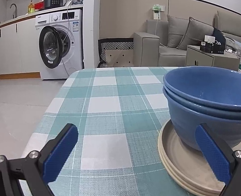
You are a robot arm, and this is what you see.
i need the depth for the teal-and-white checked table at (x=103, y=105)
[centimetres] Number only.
34.0
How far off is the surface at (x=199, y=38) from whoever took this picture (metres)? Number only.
1.423
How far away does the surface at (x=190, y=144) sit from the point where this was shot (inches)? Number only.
6.6
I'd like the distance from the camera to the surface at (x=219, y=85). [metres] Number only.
0.213
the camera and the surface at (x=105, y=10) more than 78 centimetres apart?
yes
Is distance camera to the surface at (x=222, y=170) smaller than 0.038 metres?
no
